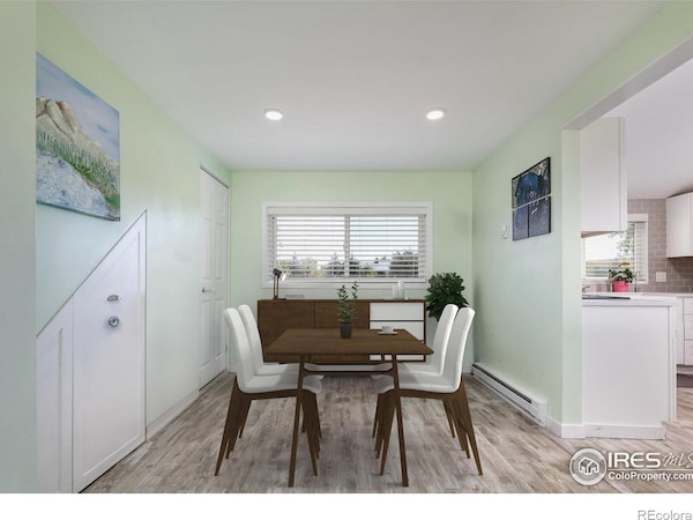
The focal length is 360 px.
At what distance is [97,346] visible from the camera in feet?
6.97

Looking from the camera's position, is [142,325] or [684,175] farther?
[684,175]

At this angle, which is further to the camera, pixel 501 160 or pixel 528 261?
pixel 501 160

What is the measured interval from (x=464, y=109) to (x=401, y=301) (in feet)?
7.36

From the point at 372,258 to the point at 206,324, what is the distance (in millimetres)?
2194

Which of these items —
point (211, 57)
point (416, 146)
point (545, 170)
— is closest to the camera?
point (211, 57)

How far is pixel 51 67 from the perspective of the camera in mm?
1790

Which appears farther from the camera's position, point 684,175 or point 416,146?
point 684,175

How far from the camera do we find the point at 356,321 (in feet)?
14.2

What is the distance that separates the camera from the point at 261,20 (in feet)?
6.24

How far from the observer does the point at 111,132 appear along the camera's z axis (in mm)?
2243

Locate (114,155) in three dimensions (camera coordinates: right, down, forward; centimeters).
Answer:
(-146, -66, 227)

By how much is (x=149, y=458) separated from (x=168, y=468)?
0.24 m

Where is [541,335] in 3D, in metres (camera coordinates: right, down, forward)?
(1.61, 0.63, 3.03)

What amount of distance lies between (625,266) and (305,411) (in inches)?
204

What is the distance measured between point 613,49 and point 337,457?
3043 mm

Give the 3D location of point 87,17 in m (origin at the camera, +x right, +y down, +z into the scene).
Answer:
(-1.36, -1.26, 1.88)

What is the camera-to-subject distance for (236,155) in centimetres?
410

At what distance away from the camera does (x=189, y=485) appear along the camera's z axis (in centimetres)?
206

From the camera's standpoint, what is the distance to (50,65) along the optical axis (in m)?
1.78

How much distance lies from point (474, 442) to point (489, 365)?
2.22m

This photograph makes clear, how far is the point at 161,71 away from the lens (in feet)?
7.80

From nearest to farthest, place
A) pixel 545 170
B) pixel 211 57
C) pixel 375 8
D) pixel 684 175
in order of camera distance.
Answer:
pixel 375 8
pixel 211 57
pixel 545 170
pixel 684 175
